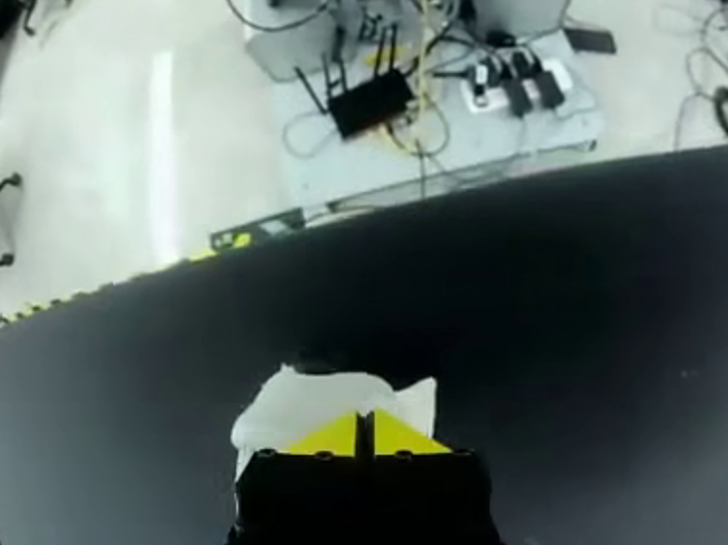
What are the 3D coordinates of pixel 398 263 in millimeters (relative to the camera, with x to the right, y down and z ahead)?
(20, -5, 240)

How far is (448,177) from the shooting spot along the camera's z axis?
890mm

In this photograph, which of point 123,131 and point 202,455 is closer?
point 202,455

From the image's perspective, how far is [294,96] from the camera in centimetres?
98.2

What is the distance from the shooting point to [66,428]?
0.294 meters

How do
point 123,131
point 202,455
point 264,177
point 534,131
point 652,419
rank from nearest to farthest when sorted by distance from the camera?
point 652,419, point 202,455, point 534,131, point 264,177, point 123,131

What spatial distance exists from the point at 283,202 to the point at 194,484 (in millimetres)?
898

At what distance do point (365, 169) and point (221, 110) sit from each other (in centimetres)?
56.9

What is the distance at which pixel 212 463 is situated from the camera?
258 mm

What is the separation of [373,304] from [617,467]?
0.194m

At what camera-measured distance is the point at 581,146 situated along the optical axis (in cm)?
86.2

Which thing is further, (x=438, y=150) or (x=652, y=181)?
(x=438, y=150)

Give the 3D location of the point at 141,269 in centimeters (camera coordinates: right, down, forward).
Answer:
(-72.0, -0.4, 117.4)

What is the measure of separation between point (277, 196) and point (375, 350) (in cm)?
91.7

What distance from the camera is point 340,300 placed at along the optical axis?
0.246 meters

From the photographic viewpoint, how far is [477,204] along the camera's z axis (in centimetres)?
23.3

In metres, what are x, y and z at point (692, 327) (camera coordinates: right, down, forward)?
(0.212, 0.038, 0.197)

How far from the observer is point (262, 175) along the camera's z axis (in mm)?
1101

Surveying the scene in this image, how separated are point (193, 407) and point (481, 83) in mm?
832

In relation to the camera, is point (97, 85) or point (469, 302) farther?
point (97, 85)

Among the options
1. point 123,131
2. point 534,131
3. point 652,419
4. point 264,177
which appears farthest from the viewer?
point 123,131

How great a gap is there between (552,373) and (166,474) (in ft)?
0.952

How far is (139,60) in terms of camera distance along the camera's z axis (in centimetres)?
126.1
